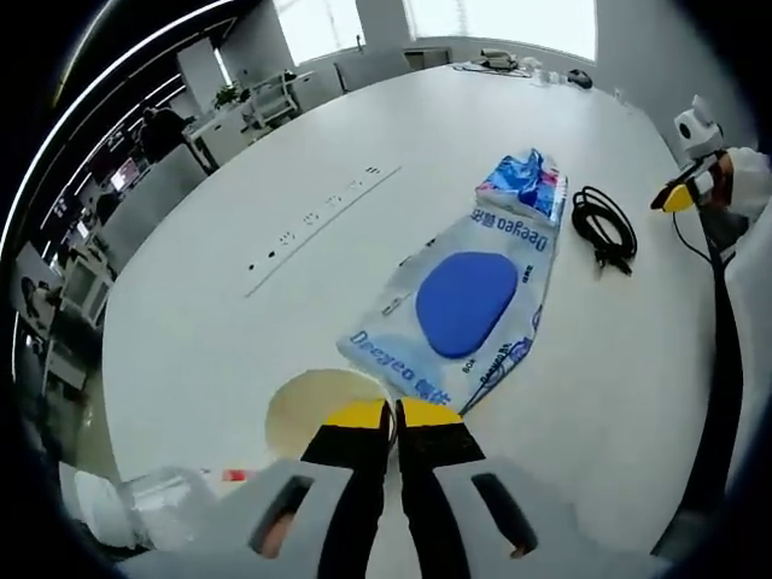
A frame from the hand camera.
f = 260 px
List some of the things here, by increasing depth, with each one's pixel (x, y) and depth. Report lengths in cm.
1. blue plastic lid: [463, 298]; 20.9 cm
2. white plastic bag: [516, 212]; 23.6 cm
3. coiled black cable: [590, 204]; 25.0 cm
4. blue snack packet: [527, 186]; 26.0 cm
5. office chair: [272, 99]; 209.3 cm

